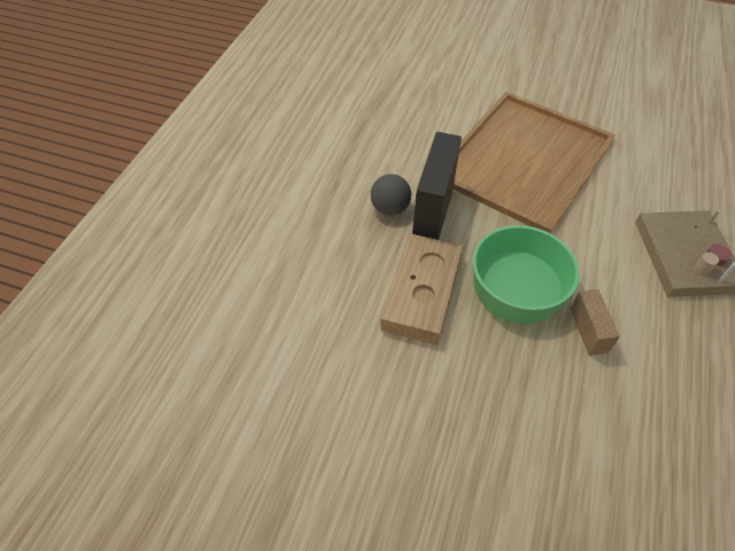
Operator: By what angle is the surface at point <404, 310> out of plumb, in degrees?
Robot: 90
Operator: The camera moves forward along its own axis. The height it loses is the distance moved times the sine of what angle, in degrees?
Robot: 54
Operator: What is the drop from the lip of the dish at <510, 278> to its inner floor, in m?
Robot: 0.040
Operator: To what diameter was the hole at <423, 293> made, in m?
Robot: 0.027
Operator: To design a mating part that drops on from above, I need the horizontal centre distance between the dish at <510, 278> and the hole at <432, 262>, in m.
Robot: 0.112
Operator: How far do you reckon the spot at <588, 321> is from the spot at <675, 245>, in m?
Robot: 0.191
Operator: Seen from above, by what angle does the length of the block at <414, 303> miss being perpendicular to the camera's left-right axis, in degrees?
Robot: 17
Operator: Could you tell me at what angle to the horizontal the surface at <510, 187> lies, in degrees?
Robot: 0
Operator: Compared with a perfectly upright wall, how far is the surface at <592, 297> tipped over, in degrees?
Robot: 90
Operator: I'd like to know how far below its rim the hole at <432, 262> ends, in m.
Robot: 0.006
